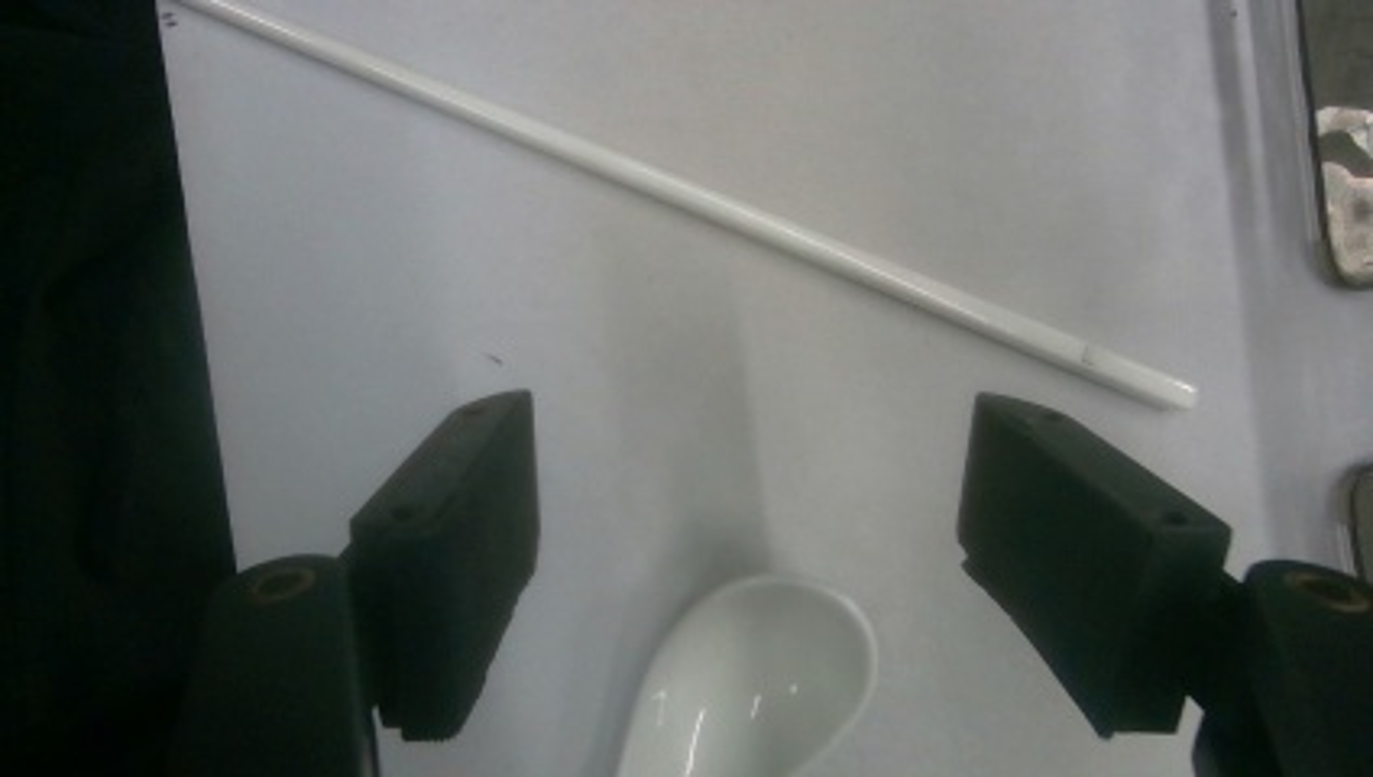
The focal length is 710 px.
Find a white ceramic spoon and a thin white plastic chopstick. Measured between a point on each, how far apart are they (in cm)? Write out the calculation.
White ceramic spoon: pixel (759, 678), depth ~ 15.5 cm
Thin white plastic chopstick: pixel (1041, 341), depth ~ 17.1 cm
Gap in the image plane ~ 10.3 cm
Depth gap = 17.1 - 15.5 = 1.6 cm
Straight-line distance = sqrt(gap in the image plane**2 + depth gap**2) = sqrt(10.3**2 + 1.6**2) = 10.4 cm
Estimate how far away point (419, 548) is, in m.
0.065
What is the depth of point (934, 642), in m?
0.167
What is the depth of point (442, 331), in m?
0.148
